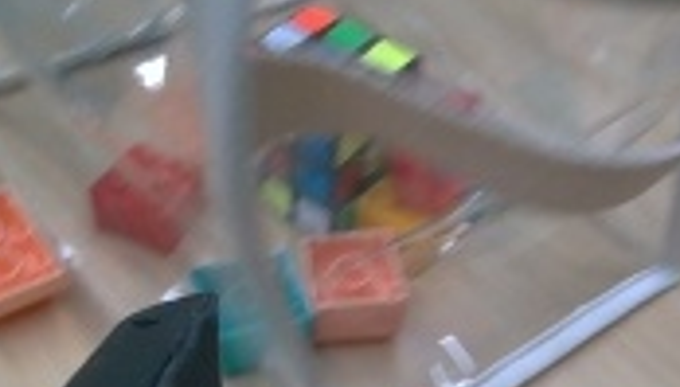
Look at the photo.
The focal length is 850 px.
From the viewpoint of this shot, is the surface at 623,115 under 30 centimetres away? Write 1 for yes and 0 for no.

0

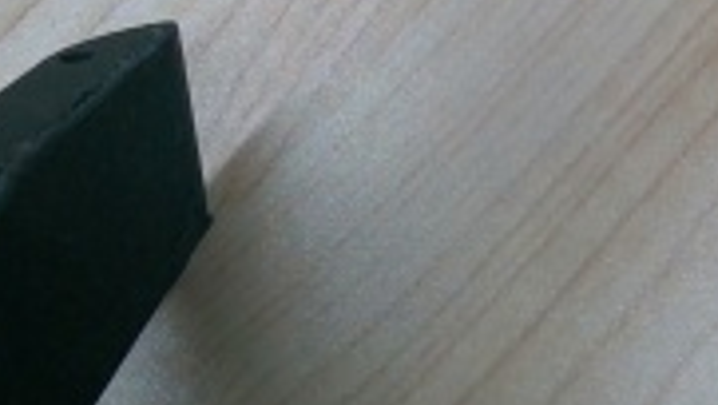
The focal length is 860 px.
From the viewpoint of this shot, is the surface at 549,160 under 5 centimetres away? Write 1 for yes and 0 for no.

0

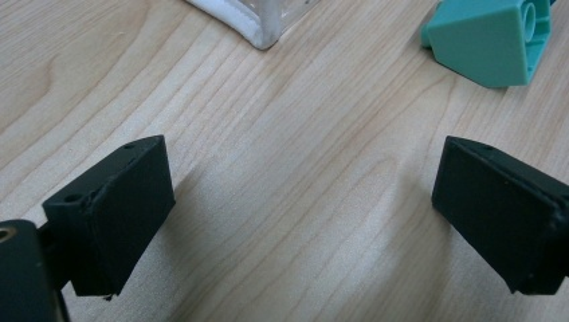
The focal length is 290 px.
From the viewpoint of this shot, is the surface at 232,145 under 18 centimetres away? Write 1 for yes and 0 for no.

1

